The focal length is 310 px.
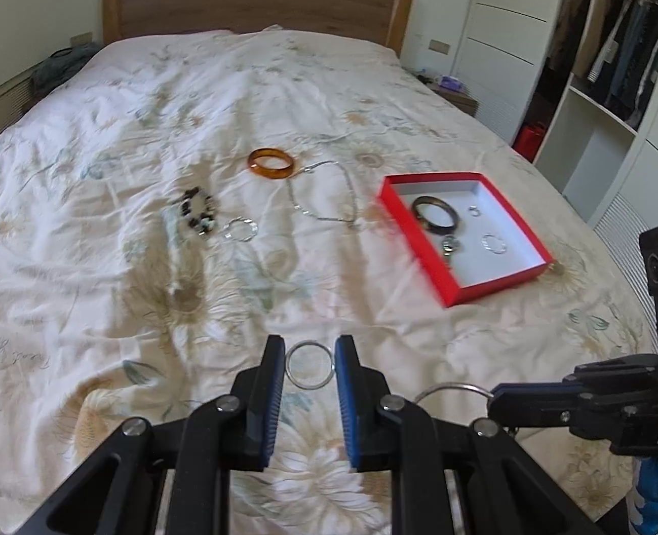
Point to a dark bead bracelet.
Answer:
(198, 215)

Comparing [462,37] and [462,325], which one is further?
[462,37]

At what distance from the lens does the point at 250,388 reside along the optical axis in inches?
3.40

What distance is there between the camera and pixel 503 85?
4.740ft

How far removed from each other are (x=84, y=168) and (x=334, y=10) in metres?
1.746

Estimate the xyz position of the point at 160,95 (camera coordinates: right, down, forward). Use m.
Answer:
(-0.422, -0.437, 0.615)

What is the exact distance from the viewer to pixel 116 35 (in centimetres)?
109.7

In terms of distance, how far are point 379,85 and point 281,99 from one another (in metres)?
0.486

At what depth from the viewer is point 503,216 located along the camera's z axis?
457 mm

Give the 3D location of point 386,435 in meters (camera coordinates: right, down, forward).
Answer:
(0.015, 0.043, 0.071)

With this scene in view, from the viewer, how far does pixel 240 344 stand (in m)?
0.265

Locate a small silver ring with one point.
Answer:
(309, 372)

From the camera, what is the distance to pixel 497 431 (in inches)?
2.53

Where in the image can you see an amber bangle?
(271, 164)

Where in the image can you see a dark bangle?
(435, 220)

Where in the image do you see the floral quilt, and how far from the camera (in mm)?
[112,251], 278 mm

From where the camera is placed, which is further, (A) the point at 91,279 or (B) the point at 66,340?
(A) the point at 91,279

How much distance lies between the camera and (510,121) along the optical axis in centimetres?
147.3

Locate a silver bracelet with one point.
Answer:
(240, 229)

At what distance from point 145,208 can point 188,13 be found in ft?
5.531

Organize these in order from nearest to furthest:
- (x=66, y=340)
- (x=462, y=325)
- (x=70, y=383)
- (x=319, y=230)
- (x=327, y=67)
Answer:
(x=70, y=383), (x=66, y=340), (x=462, y=325), (x=319, y=230), (x=327, y=67)

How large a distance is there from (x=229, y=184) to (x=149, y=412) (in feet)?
1.060

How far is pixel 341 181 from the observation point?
0.450 metres
